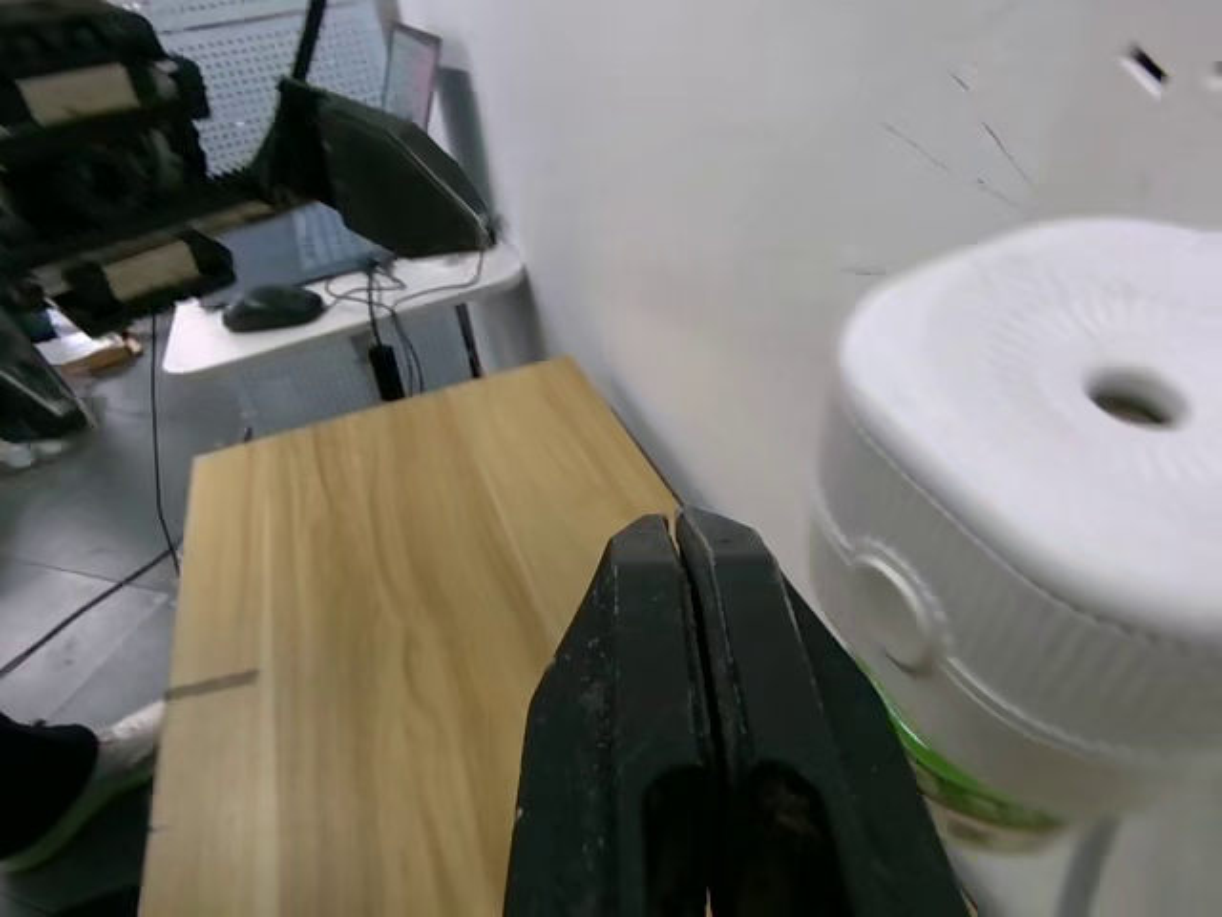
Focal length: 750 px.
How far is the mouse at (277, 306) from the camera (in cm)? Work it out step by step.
Real size ~ 11.7 cm
Edges: (221, 312), (324, 302)
Size in pixels = sqrt((324 - 221)**2 + (312 - 302)**2) = 103 px
Depth = focal length * real size / size in pixels = 750 * 11.7 / 103 = 85.2 cm
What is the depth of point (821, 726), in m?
0.061
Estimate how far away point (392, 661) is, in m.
0.391
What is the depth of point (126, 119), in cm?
15.7
